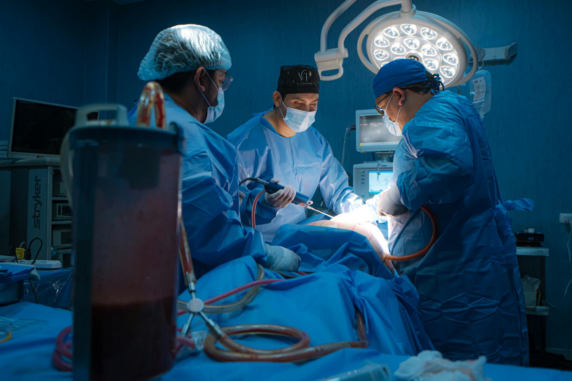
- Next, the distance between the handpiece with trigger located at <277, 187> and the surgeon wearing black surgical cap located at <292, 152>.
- Around 0.57 m.
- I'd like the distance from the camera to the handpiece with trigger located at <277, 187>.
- Around 2.11 m.
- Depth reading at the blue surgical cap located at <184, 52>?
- Around 1.66 m.
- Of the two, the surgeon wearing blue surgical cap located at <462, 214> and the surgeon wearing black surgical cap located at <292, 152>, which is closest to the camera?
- The surgeon wearing blue surgical cap.
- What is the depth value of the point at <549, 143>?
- Around 3.16 m.
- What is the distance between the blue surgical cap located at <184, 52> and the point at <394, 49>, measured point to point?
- Around 0.77 m.
